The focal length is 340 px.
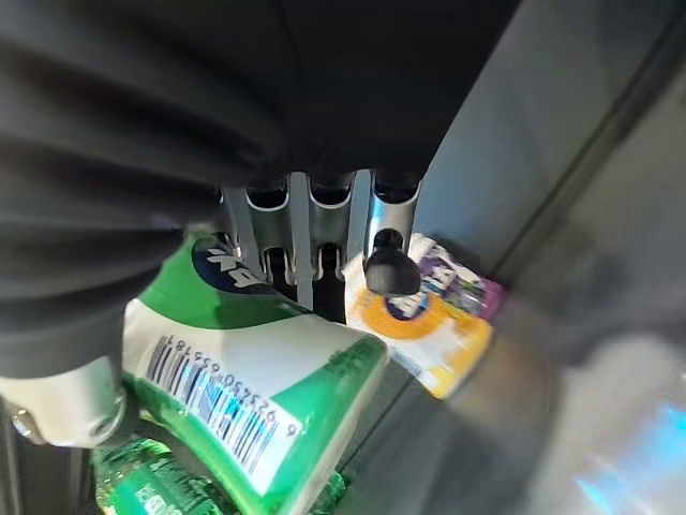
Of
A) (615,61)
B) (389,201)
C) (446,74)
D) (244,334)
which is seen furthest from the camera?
(615,61)

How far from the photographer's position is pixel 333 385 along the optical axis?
2.95 inches

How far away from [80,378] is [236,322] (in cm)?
3.3

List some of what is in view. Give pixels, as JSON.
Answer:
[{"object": "jar", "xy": [253, 376]}]

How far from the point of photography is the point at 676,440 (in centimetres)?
8.4

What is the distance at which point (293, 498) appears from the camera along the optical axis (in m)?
0.07

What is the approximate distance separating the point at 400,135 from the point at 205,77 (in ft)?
0.14

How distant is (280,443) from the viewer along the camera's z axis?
7.1cm

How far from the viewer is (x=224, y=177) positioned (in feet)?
0.22

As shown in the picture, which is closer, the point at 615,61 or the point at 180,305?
the point at 180,305

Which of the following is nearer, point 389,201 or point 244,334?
point 244,334

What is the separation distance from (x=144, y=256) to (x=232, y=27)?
4.1cm

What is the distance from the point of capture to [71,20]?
0.119ft

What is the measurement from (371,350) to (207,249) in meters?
0.06

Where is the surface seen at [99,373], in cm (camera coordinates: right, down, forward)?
(-4.9, 2.1, 7.3)

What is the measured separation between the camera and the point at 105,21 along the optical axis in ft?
0.12

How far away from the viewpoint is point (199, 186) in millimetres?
63

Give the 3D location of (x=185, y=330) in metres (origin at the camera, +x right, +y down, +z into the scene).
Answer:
(-0.035, 0.014, 0.085)
